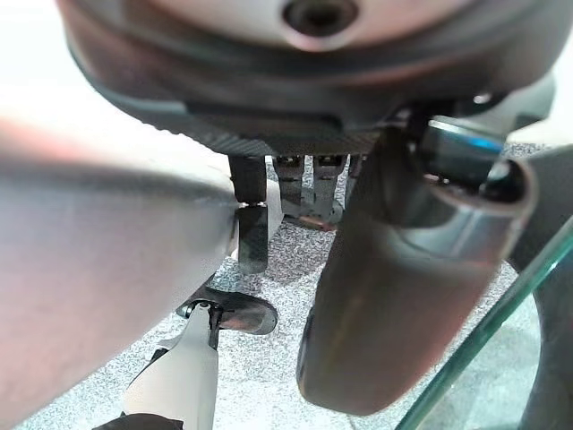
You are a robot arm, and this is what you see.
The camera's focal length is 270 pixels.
Input: What's the range from the camera to the spot at (284,338)? Measure in centimetres.
Output: 57.4 cm
Input: At what distance from the camera does the spot at (491,393) appear? Measure in centimetres.
Output: 58.1 cm
Input: What is the Euclidean distance between the spot at (78,308) and the spot at (312,354)? Measure in centimetres.
Output: 7.0 cm
Input: Identify the one closer to the camera: the spot at (318,364) or the spot at (269,388).
Output: the spot at (318,364)
Input: Say how much deeper the spot at (193,187) sits than the spot at (78,308). Measure in centimetres.
Output: 4.7 cm
Input: How far off is the spot at (312,354) from whoever took this picture? Measure in centimetres.
Output: 9.0 cm
Input: The spot at (318,364) to the spot at (193,187), how far? Measure in centimetres.
Output: 8.9 cm
Input: Say how far the spot at (269,388) is from the spot at (284,338). Measure in centimetres.
Output: 12.2 cm
